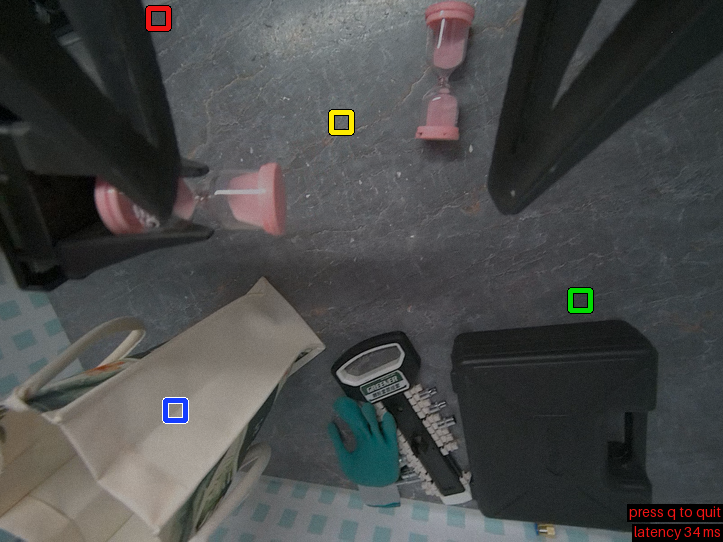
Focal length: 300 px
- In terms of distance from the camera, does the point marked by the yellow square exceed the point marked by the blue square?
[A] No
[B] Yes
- B
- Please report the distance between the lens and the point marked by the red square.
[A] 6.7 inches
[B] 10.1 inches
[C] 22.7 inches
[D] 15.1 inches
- D
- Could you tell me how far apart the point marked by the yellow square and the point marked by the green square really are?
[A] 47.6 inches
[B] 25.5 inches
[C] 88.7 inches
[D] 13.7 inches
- D
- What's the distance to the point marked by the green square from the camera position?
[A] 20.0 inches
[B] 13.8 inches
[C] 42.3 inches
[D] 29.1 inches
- B
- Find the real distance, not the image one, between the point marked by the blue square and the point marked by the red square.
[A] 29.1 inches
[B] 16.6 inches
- B
